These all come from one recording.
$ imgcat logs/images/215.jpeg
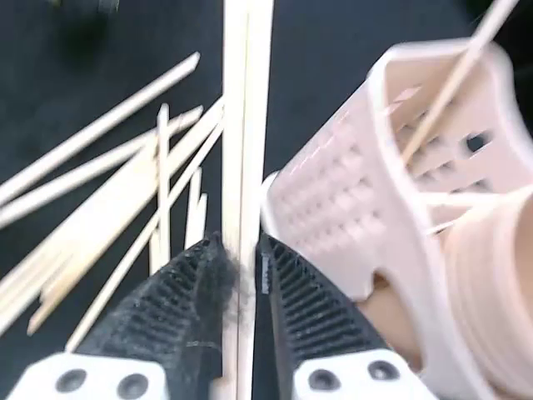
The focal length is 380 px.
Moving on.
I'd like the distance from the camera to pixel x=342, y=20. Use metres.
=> roughly 0.362 meters
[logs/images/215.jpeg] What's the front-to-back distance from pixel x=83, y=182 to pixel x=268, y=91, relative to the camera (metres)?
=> roughly 0.061 meters
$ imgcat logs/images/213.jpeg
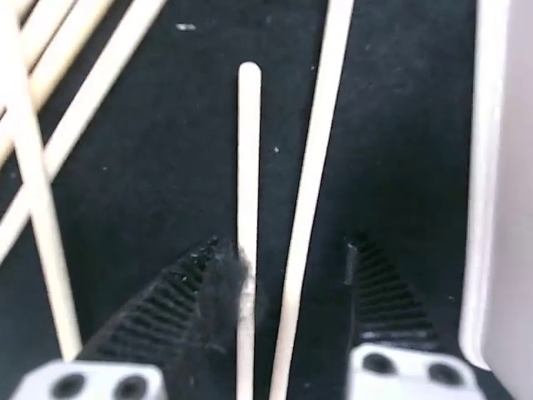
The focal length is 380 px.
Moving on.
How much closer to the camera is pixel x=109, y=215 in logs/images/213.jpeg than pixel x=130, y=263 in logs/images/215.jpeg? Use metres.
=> 0.139 meters
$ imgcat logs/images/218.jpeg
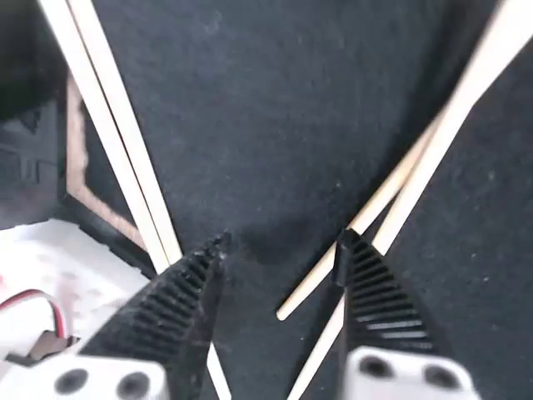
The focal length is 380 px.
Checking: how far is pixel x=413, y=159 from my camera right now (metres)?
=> roughly 0.125 meters
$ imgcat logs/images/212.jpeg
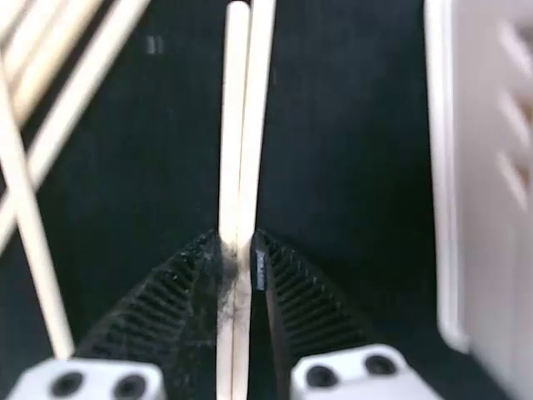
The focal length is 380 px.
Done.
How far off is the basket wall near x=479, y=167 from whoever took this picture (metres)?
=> roughly 0.105 meters
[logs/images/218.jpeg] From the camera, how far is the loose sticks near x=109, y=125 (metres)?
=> roughly 0.122 meters
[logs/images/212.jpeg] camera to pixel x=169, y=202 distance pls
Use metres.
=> roughly 0.120 meters
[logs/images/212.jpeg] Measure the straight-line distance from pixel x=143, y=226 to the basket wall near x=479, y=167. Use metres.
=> roughly 0.101 meters
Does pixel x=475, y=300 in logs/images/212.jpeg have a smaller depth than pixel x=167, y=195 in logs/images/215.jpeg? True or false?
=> true
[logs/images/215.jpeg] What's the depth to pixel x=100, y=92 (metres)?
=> roughly 0.276 meters
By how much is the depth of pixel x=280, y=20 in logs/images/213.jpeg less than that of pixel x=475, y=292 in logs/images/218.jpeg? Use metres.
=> 0.053 meters
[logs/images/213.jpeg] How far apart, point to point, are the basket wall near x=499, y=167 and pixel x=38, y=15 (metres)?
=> roughly 0.130 meters
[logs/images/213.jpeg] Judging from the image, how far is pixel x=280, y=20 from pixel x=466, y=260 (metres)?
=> roughly 0.093 meters
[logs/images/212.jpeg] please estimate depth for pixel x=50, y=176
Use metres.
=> roughly 0.115 meters
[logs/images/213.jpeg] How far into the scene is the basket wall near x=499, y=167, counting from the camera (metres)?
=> roughly 0.109 meters
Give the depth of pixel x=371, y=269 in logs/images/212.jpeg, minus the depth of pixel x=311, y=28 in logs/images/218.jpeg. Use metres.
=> 0.021 meters
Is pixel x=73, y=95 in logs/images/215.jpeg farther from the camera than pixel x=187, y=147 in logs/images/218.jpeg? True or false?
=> true
